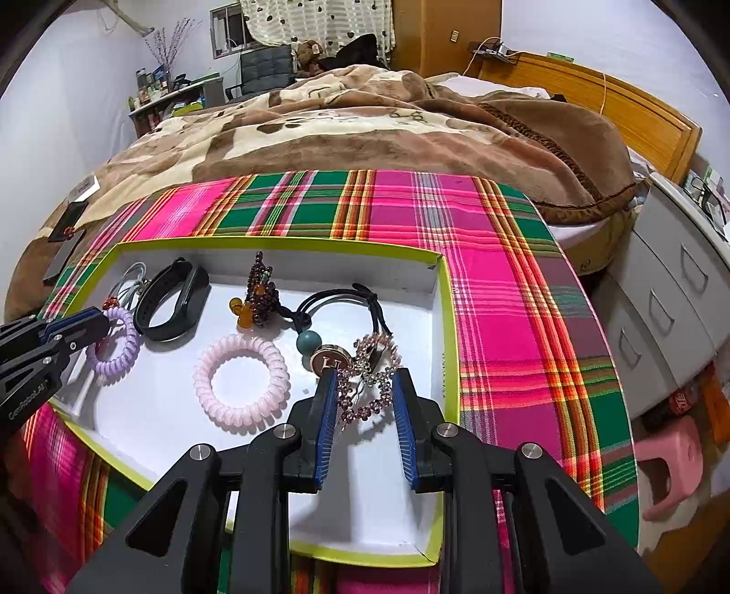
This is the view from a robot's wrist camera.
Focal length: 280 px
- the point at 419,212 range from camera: 24.0 centimeters.
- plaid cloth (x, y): 502,297
